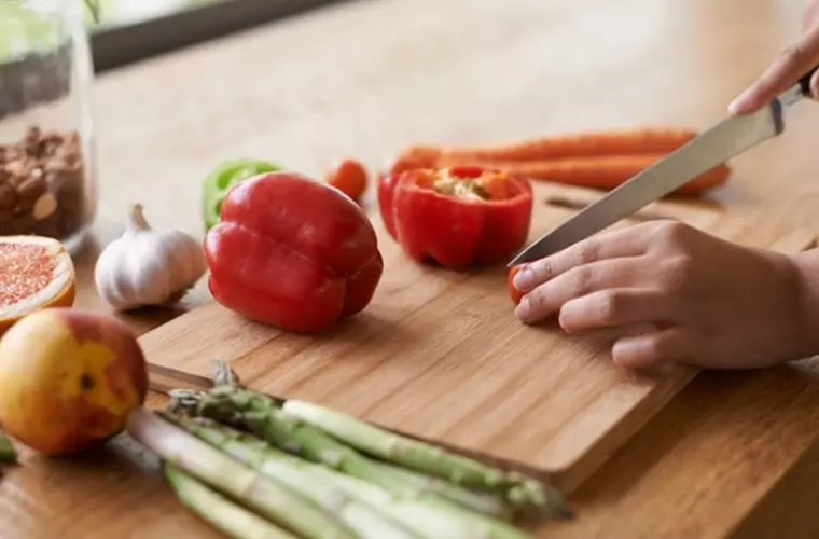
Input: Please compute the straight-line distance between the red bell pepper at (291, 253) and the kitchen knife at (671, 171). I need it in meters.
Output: 0.198
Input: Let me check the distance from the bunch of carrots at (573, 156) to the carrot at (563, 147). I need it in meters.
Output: 0.009
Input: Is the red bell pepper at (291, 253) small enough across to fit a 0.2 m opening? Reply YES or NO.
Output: YES
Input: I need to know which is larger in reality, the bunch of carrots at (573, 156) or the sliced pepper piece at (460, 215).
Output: bunch of carrots
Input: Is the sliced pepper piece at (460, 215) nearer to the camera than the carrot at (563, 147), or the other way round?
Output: sliced pepper piece
